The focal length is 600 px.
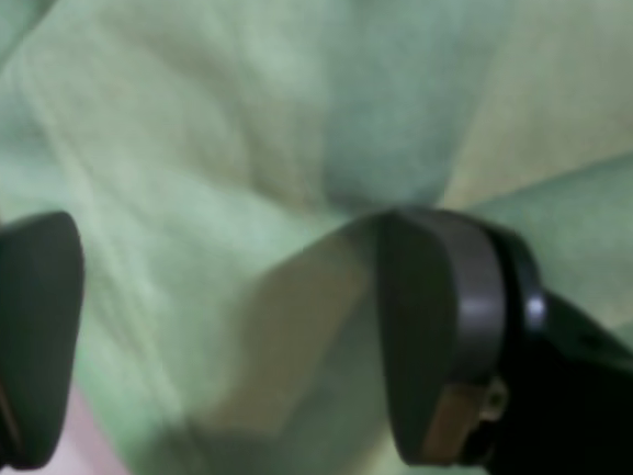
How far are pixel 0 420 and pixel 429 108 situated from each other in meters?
0.097

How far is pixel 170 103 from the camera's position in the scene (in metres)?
0.123

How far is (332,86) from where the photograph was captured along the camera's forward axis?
0.123 meters

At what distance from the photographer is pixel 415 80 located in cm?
12.6

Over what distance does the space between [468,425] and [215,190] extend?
0.241ft

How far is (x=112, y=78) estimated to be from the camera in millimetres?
119

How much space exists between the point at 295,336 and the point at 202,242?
30 millimetres

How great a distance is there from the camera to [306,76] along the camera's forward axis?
122 millimetres

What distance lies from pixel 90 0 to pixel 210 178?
41 mm

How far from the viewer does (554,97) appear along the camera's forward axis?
0.119m

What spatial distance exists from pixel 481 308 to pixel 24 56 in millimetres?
97

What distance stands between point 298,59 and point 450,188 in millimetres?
39

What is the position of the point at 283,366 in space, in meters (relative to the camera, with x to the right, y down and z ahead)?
(-0.008, 0.031, 0.142)

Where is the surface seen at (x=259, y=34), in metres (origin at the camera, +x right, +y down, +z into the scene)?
(-0.012, -0.039, 0.118)

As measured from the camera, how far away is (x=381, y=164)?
0.123m

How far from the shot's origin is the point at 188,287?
13.5 cm

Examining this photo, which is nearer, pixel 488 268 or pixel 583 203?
pixel 488 268

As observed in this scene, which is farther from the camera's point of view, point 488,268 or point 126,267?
point 126,267

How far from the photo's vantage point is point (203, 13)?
11.5cm

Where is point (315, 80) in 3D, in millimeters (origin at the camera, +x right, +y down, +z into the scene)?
(-1, -31, 123)
